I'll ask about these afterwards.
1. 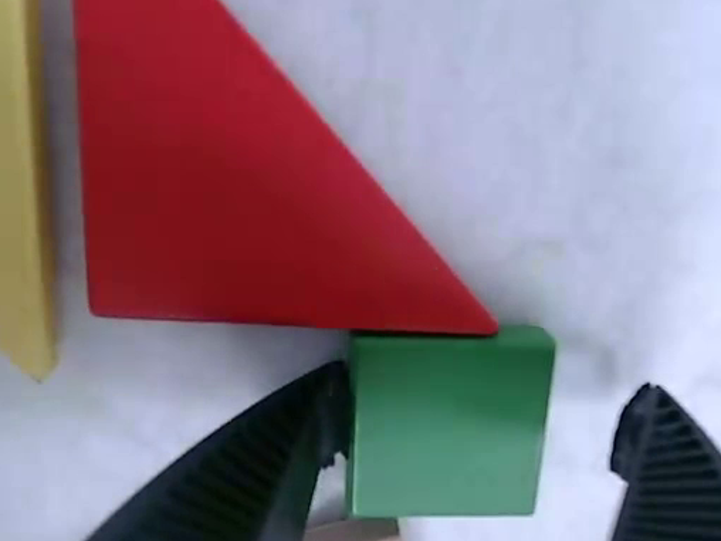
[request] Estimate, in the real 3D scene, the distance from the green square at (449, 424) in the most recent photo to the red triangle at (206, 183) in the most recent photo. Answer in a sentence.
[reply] Going straight from the green square at (449, 424) in the most recent photo to the red triangle at (206, 183) in the most recent photo covers 6.0cm.
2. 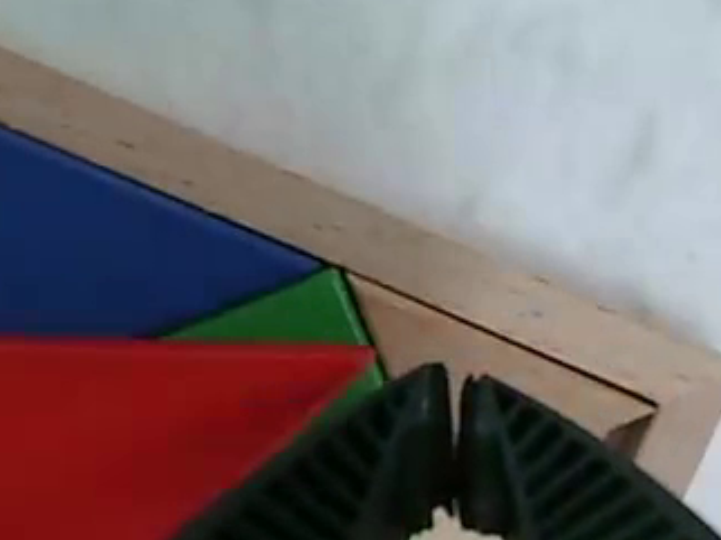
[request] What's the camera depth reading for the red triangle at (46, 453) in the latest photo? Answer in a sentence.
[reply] The distance between the camera and the red triangle at (46, 453) in the latest photo comes out to 14.4cm.
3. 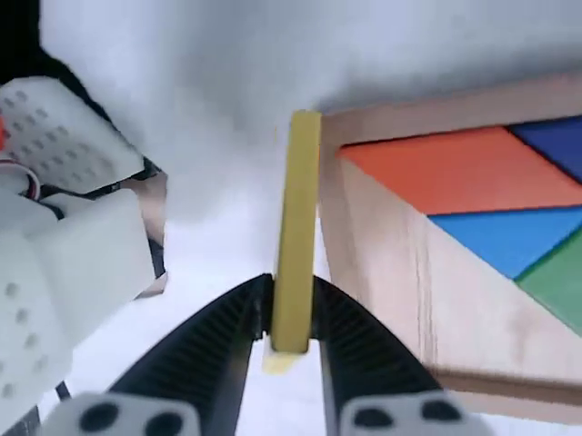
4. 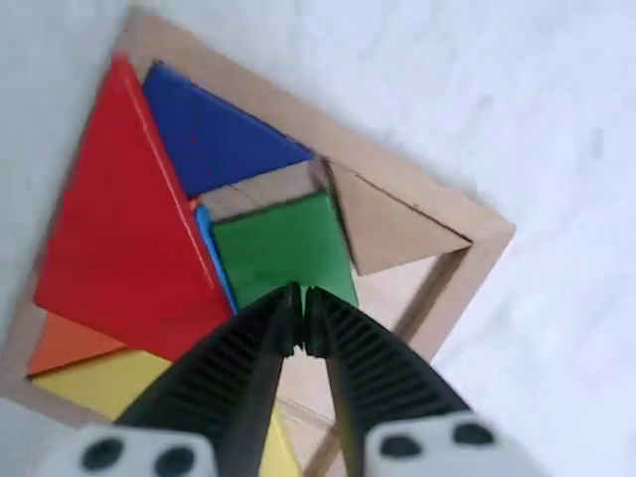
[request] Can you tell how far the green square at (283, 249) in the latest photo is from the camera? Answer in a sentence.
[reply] The distance between the lens and the green square at (283, 249) in the latest photo is 13.7cm.
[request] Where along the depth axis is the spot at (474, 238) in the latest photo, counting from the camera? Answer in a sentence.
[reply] Measured from the camera, the spot at (474, 238) in the latest photo is 13.6cm away.
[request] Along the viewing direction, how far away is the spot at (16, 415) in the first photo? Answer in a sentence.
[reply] The estimated depth of the spot at (16, 415) in the first photo from the camera is 11.9cm.
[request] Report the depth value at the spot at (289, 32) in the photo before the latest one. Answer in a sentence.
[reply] The spot at (289, 32) in the photo before the latest one appears at a camera distance of 13.7cm.
